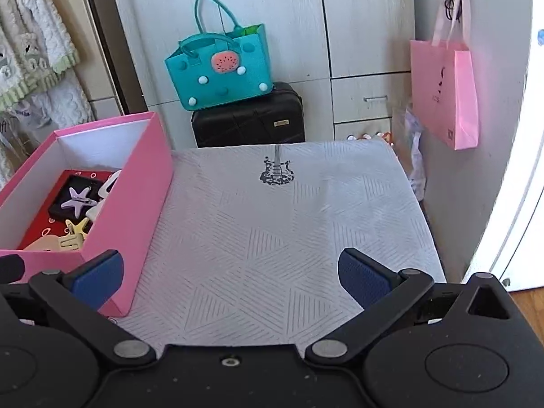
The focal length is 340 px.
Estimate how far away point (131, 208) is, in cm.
37.7
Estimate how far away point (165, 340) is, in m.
0.303
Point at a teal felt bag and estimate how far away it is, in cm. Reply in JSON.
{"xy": [214, 69], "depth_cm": 95.7}
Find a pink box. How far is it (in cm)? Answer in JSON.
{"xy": [0, 233], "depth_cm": 37.8}
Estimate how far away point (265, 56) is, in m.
0.968
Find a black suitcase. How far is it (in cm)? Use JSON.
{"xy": [272, 117], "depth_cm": 102.9}
